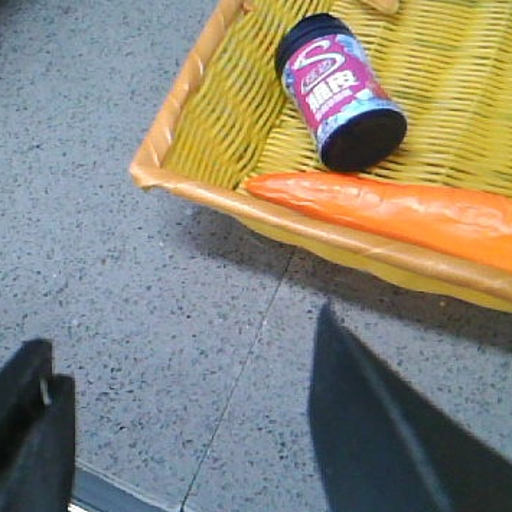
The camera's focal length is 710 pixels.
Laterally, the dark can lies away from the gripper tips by 85 mm to the right.
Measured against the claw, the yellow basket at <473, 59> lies right.
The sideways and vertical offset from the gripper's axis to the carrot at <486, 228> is 135 mm to the right and 56 mm down.
